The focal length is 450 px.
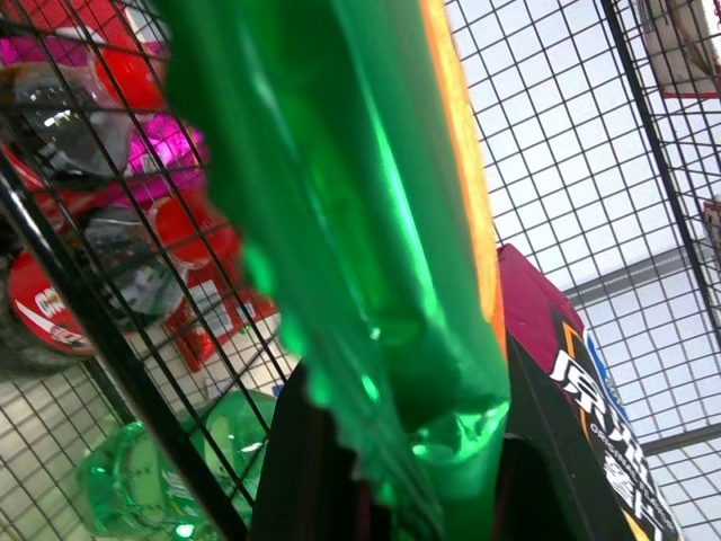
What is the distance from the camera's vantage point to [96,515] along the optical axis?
25.1 centimetres

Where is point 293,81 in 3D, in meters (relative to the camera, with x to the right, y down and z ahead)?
(-0.006, -0.017, 0.040)

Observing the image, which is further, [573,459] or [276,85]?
[573,459]

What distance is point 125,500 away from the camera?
0.242m

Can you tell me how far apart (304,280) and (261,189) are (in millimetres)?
11

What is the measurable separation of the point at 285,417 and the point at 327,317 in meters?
0.026

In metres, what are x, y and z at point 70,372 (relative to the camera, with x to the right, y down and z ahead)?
(-0.189, 0.070, 0.289)

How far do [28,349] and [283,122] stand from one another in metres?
0.260

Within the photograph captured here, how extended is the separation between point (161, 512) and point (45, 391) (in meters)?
0.108

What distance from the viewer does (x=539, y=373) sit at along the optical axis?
71 mm

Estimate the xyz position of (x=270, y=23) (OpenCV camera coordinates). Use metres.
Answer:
(-0.007, -0.021, 0.038)

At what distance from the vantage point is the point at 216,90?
0.041 m

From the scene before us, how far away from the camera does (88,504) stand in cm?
25.6

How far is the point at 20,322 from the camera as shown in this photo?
0.214 metres

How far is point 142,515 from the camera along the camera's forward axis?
238 millimetres

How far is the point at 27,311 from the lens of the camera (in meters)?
0.213

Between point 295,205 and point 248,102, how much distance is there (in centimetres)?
1.1

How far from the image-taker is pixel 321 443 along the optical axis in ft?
0.209
